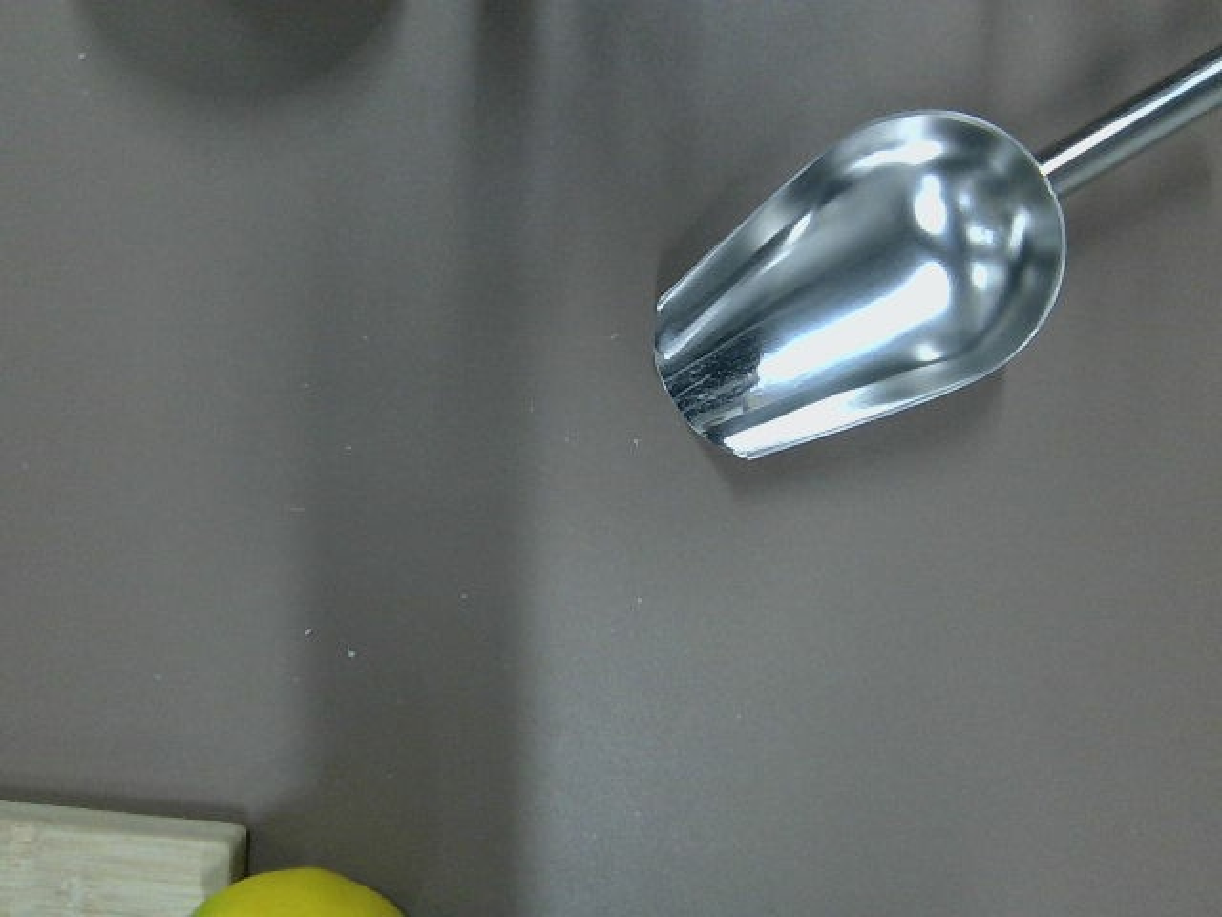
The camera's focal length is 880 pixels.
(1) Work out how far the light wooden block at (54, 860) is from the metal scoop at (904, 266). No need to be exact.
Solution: That's roughly 40 cm.
